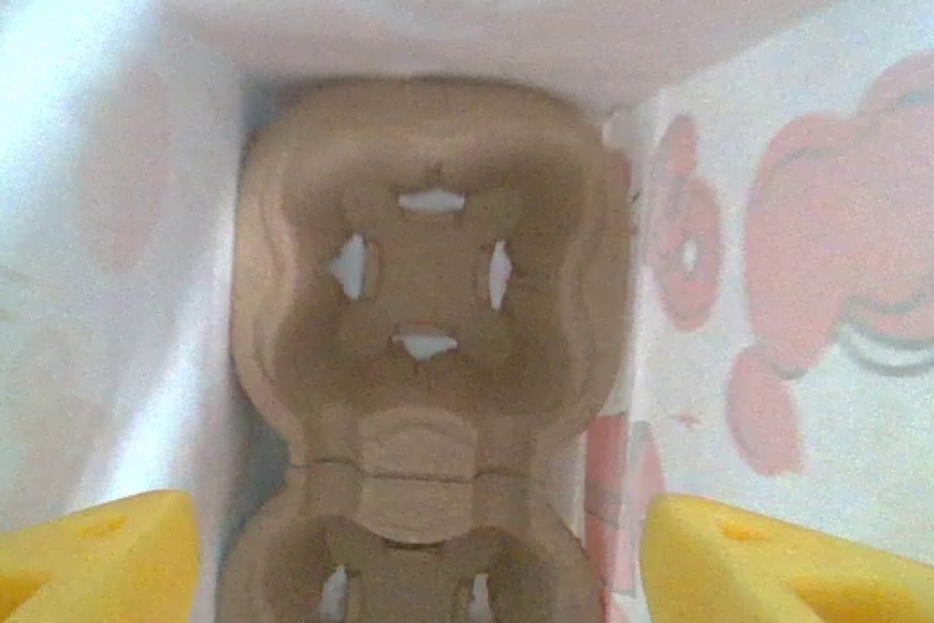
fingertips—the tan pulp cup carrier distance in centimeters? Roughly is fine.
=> 12 cm.
